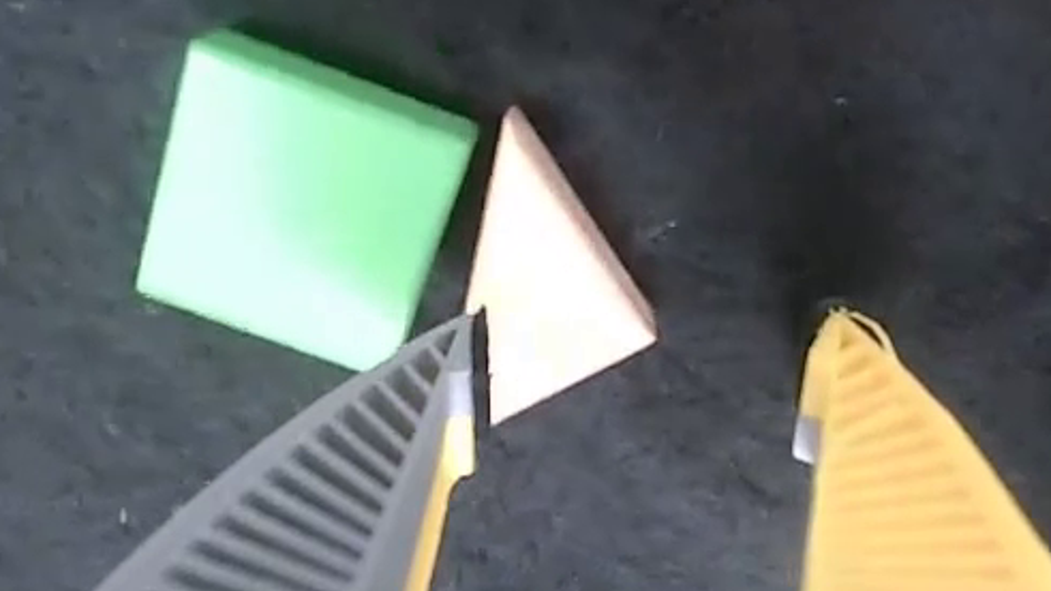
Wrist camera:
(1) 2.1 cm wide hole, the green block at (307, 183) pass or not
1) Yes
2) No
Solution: 2
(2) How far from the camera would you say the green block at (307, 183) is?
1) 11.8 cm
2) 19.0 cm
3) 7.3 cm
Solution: 1
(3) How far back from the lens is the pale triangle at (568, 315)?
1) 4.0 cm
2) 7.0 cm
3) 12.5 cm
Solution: 3
